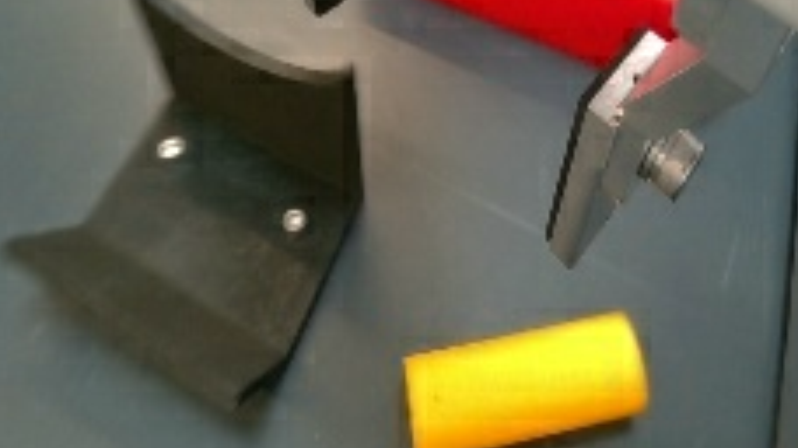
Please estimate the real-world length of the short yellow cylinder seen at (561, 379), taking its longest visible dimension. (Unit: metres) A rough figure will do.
0.10 metres
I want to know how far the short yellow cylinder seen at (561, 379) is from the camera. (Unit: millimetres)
226 millimetres
